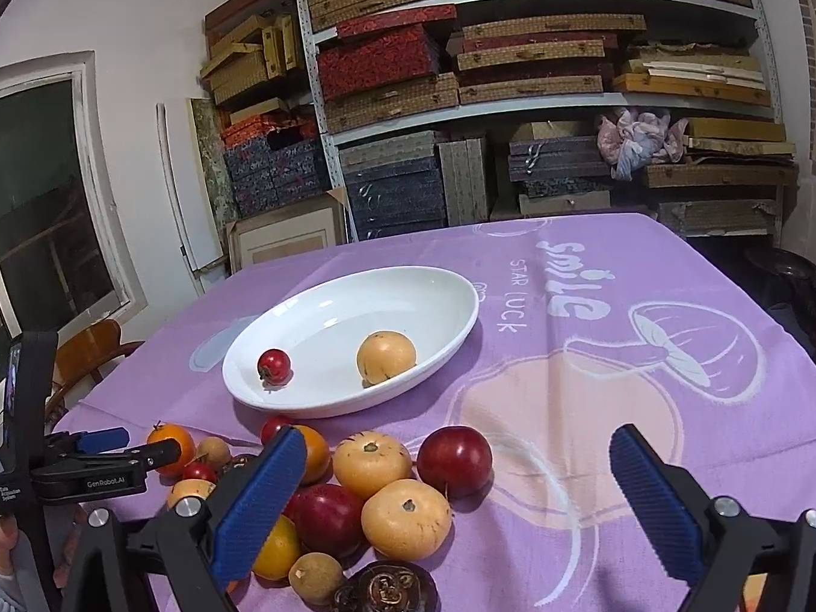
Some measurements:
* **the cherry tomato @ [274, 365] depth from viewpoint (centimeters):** 30.0
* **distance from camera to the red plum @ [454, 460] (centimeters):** 17.9
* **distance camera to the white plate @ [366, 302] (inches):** 17.0
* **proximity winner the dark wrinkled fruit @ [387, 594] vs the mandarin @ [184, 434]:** dark wrinkled fruit
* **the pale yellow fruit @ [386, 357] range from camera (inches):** 10.6
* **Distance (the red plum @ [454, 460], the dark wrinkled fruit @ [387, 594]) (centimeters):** 7.6
